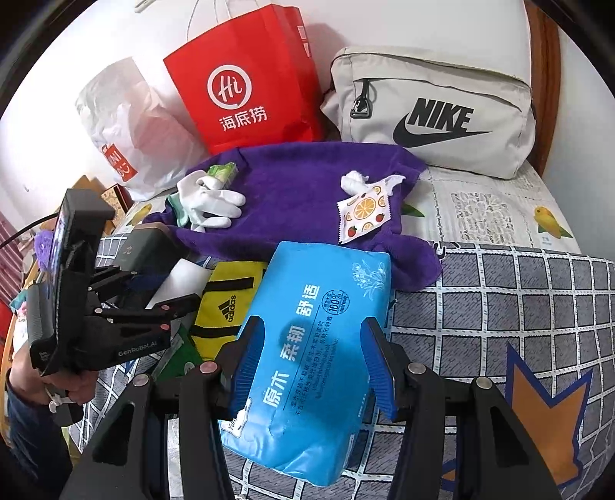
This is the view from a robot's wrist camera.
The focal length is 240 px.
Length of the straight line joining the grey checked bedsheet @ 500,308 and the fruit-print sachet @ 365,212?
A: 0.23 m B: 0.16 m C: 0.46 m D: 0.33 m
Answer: B
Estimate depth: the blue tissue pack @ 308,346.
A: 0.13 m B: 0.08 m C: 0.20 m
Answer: A
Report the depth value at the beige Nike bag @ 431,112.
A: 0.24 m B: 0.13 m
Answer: A
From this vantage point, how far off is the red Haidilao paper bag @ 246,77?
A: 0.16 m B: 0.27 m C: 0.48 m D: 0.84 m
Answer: B
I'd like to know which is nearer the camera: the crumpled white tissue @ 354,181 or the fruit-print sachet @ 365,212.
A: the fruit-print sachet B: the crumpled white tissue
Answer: A
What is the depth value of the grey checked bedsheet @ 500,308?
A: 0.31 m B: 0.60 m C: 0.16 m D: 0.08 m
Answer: C
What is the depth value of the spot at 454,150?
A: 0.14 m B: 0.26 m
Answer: B
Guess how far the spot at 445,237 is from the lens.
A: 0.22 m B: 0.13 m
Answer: A
